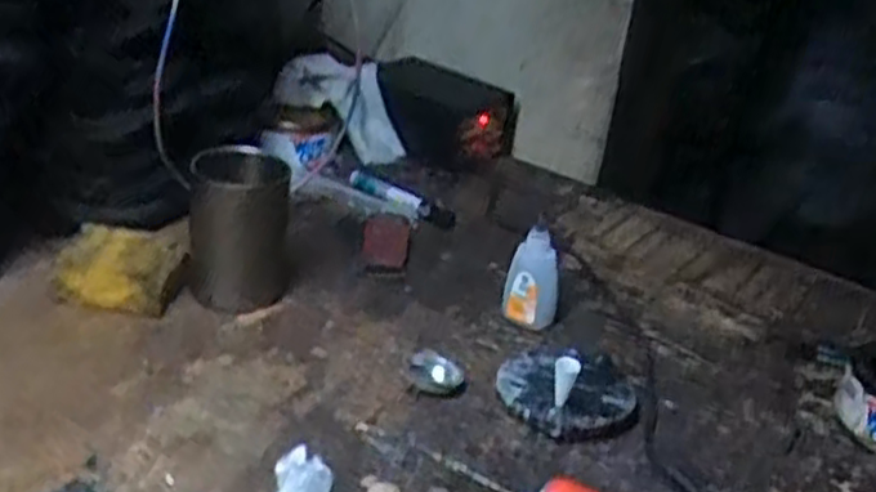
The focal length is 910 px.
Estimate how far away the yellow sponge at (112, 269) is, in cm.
70.0
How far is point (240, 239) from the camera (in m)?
0.69
